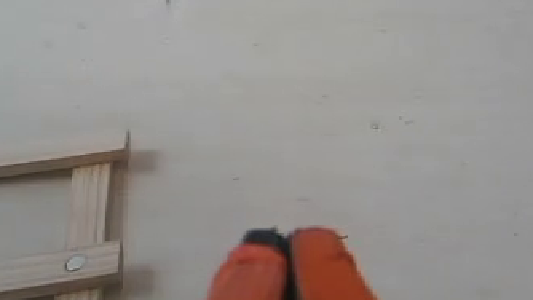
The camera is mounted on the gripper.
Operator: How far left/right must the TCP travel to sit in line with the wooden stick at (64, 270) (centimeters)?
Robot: left 9.3 cm
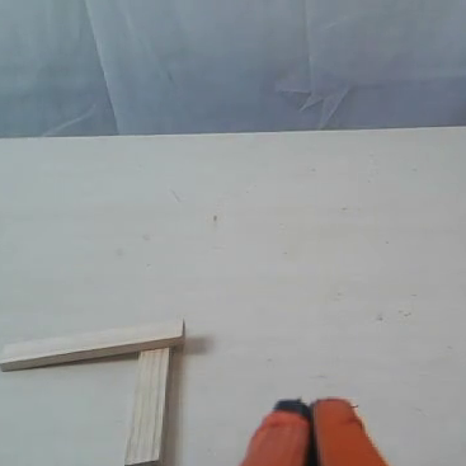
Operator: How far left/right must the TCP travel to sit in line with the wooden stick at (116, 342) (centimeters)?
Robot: left 12.0 cm
